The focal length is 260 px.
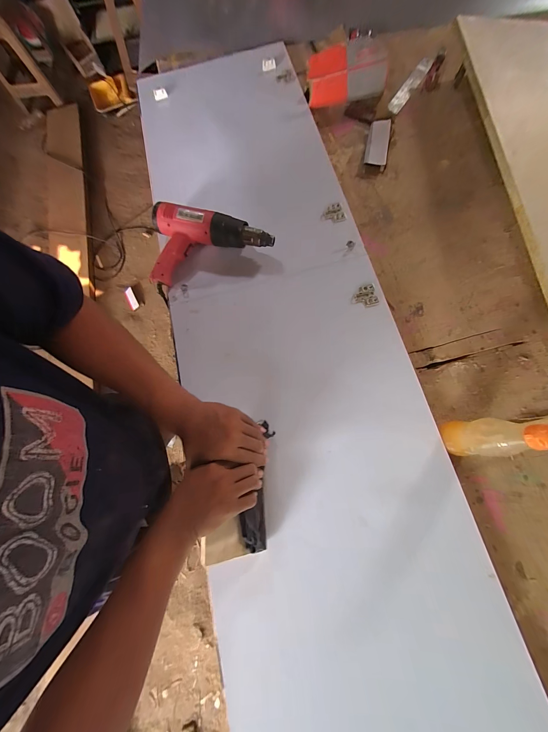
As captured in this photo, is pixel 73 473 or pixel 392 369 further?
pixel 392 369

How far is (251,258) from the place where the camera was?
0.622 meters

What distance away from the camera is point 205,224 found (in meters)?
0.583

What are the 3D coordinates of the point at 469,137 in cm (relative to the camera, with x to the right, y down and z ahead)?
(52.0, -60.8, 70.3)

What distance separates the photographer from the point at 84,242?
184.2cm

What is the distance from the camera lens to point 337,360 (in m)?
0.576

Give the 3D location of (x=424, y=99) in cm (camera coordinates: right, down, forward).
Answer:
(43.9, -77.5, 77.1)

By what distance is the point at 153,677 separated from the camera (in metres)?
1.140

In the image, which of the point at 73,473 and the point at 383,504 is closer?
the point at 73,473

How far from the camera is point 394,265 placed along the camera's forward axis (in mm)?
616

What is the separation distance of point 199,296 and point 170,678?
1613 mm

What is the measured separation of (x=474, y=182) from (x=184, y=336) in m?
0.822

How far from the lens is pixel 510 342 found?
55.6 cm

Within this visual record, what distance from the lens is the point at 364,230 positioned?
0.658 meters

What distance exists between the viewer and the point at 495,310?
576 mm

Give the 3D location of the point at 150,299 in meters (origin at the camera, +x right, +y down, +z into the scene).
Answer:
(-0.791, -0.427, 1.694)

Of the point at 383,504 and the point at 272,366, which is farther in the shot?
the point at 272,366

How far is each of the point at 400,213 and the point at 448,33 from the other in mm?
621

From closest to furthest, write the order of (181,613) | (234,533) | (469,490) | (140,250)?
1. (234,533)
2. (469,490)
3. (181,613)
4. (140,250)

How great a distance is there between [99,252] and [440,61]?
6.509 feet

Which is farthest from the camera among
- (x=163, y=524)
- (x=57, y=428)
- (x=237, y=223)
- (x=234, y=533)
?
(x=237, y=223)

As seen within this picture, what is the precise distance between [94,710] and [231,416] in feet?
1.010

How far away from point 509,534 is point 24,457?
699 mm
